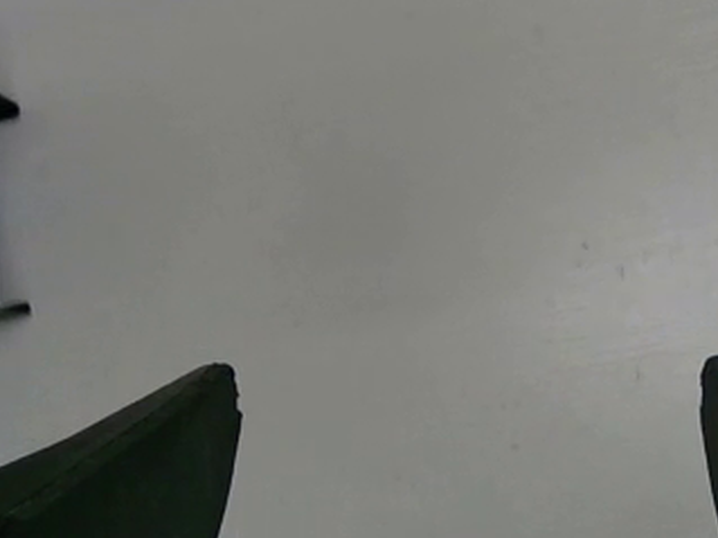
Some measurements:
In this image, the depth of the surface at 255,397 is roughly forty centimetres.
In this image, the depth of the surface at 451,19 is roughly forty-one centimetres.
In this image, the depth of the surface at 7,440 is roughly forty-three centimetres.
